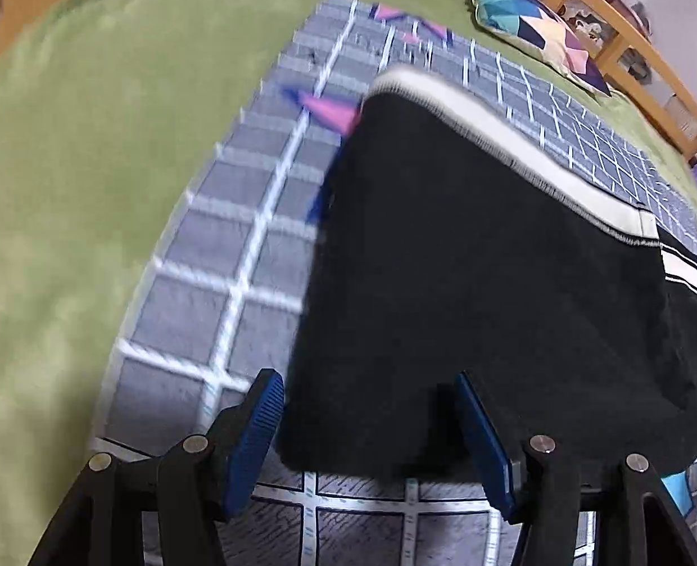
**Which has the lower depth value, the checked blanket near (239,303) or the pants near (487,291)? Answer in a sentence.**
The checked blanket sits closer.

**Looking at this photo, what's the depth of the surface at (404,221) (cm)? Tell me briefly.**
Around 16.2 centimeters.

**Could you estimate how far the surface at (364,543) is from the camera (cm)? Tell me briefly.**
Approximately 10.6 centimeters.

